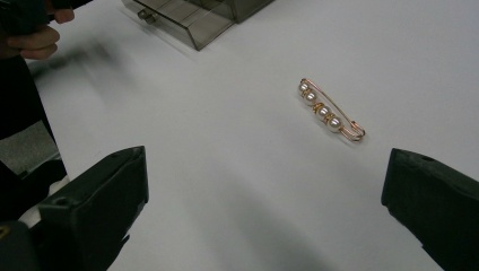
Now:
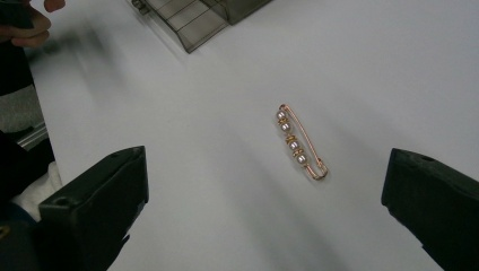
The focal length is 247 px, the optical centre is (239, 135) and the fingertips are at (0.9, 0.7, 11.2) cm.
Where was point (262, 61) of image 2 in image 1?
[274, 48]
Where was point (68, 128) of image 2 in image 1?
[76, 130]
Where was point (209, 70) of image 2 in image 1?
[221, 62]
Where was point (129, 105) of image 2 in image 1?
[140, 102]
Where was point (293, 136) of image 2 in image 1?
[320, 103]
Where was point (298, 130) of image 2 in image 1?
[324, 99]
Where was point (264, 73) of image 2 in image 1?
[278, 57]
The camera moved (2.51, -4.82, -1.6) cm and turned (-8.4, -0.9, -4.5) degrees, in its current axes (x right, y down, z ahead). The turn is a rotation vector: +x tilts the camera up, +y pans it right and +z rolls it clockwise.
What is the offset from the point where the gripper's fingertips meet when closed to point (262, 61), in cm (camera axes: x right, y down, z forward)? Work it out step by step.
In image 1: (274, 48)
Lens distortion: small
Without the rotation = (274, 48) rotated by (8.4, 0.9, 4.5) degrees = (289, 8)
Disparity in y = 8 - 61 = -53 px
Pixels from centre = 8 - 135 = -127 px
Depth = (focal length · move down - pixels from centre · move ahead) / disparity = (247 · (-4.82) - (-127) · (-1.6)) / (-53) = (-1190.54 - 203.2) / (-53) = -1393.74 / (-53) = 26.3 cm
Right of the camera = (x - centre x) · depth / focal length = (262 - 239) · 26.3 / 247 = 2.4 cm
Down from the camera = (y - centre y) · depth / focal length = (61 - 135) · 26.3 / 247 = -7.9 cm
From the fingertips = (right, down, depth) - fingertips = (2.4, -7.9, 26.3) - (0.9, 0.7, 11.2) = (1.5, -8.6, 15.1) cm
Between the fingers? no
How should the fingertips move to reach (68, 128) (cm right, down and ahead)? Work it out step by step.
In image 1: (76, 130)
Lens distortion: small
Without the rotation = (76, 130) rotated by (8.4, 0.9, 4.5) degrees = (81, 81)
Disparity in y = 81 - 128 = -47 px
Pixels from centre = 81 - 135 = -54 px
Depth = (focal length · move down - pixels from centre · move ahead) / disparity = (247 · (-4.82) - (-54) · (-1.6)) / (-47) = (-1190.54 - 86.4) / (-47) = -1276.94 / (-47) = 27.2 cm
Right of the camera ≈ -19.0 cm
Down from the camera ≈ -0.8 cm
From the fingertips = (right, down, depth) - fingertips = (-19.0, -0.8, 27.2) - (0.9, 0.7, 11.2) = (-19.9, -1.5, 16.0) cm
Between the fingers? no
